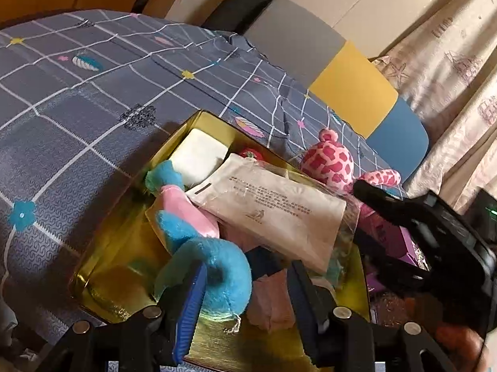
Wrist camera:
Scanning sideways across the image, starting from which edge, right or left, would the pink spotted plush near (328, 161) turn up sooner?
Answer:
Right.
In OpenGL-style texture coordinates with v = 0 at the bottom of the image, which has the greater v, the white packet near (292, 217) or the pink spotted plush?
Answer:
The pink spotted plush.
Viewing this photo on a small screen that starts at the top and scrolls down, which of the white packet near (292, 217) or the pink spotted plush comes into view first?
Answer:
The pink spotted plush.
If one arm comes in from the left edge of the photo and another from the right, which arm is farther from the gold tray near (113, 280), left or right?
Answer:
Right.
